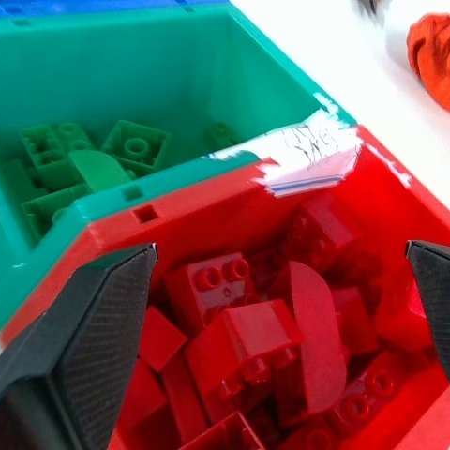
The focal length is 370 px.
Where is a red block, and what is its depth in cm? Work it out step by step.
Position in the image: (202, 288)
Endpoints: (172, 307), (250, 276)
Span in pixels = sqrt((250 - 172)^2 + (307 - 276)^2) = 84 px
Physical span ≈ 3.5 cm
Depth = focal length * physical span / span in pixels = 370 * 3.5 / 84 = 15.4 cm
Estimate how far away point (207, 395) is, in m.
0.14
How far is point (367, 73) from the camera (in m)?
0.39
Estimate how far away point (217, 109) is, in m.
0.25
